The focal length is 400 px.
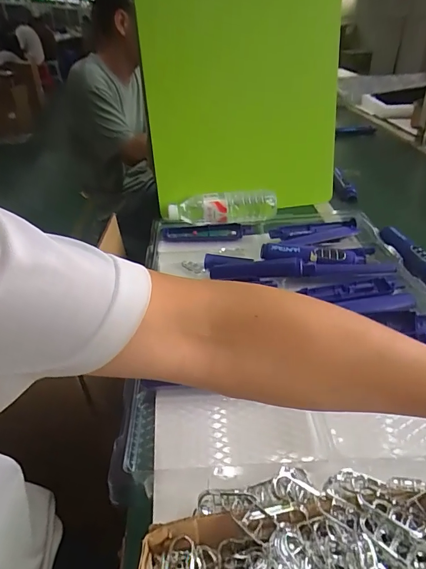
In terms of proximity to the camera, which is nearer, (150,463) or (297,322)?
(297,322)

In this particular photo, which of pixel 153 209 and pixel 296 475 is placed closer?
pixel 296 475

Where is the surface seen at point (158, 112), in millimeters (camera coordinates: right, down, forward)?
(-102, -322, 747)

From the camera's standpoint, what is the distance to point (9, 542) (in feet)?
1.257

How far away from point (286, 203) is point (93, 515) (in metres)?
0.720

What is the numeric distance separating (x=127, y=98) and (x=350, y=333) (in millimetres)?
1279

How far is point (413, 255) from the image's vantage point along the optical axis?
0.691m

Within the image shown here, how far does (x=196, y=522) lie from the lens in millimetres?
315

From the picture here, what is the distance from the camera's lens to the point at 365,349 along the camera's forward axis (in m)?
0.284

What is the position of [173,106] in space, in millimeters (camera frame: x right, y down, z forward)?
(-69, -310, 697)

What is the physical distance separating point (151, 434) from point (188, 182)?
2.158ft

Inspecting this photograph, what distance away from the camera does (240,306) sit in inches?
11.06

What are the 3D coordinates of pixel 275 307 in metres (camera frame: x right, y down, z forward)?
(0.044, 0.016, 0.284)

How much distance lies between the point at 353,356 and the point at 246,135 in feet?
1.668

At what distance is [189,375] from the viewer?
28.2 cm

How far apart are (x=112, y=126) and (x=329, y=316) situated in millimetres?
1246

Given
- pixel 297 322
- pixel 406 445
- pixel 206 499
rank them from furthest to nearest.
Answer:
pixel 406 445 → pixel 206 499 → pixel 297 322

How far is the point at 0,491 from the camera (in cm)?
38.2

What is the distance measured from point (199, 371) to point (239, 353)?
3.1 cm

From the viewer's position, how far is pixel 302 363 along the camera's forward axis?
0.286 m

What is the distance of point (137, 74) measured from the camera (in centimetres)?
130.1

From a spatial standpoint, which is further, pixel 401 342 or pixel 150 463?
pixel 150 463

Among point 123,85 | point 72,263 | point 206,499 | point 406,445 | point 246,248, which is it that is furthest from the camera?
point 123,85
